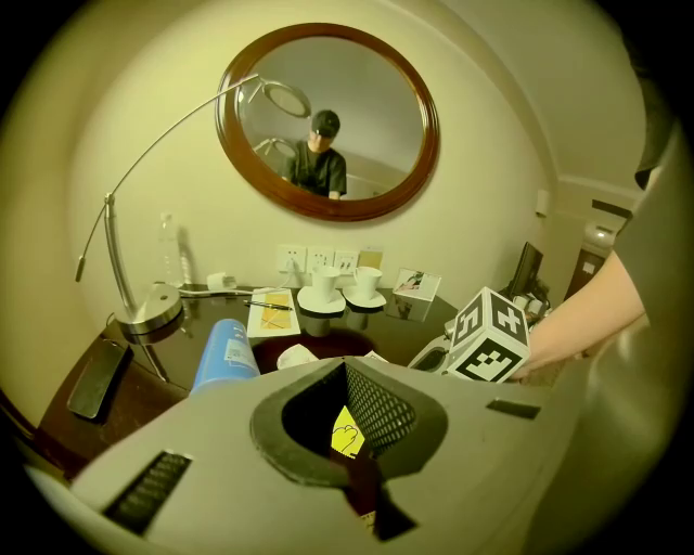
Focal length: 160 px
**Which one is more in the foreground, the point at (335, 276) or the point at (409, 295)?**
The point at (335, 276), by the look of it.

**i need the depth for the point at (422, 138)**
About 19.7 inches from the camera.

**Tell me which of the point at (432, 333) and the point at (435, 278) sits nearer to the lens.**
the point at (432, 333)

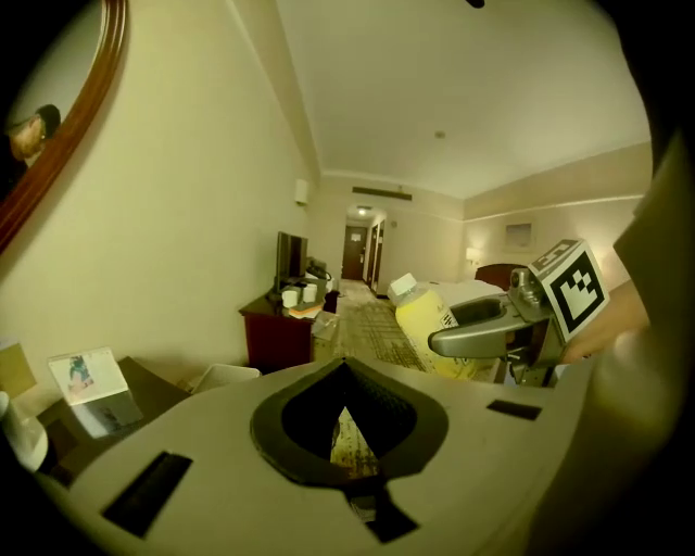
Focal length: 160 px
**Which one is more in the foreground, the point at (415, 240) or the point at (480, 310)?**
The point at (480, 310), by the look of it.

**i need the depth for the point at (396, 335)**
About 81.8 inches from the camera.

**Tell me which of the point at (479, 280) and the point at (273, 273) sits nearer to the lens.**
the point at (273, 273)

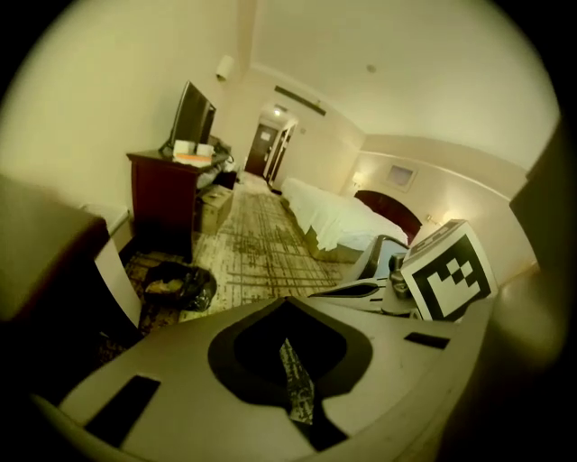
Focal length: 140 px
**Which one is more in the foreground, the point at (247, 210) or the point at (364, 154)?**
The point at (247, 210), by the look of it.

**i need the depth for the point at (397, 189)**
About 99.2 inches from the camera.

**Tell me which of the point at (251, 189) and the point at (228, 243) sits nearer to the lens.**
the point at (228, 243)

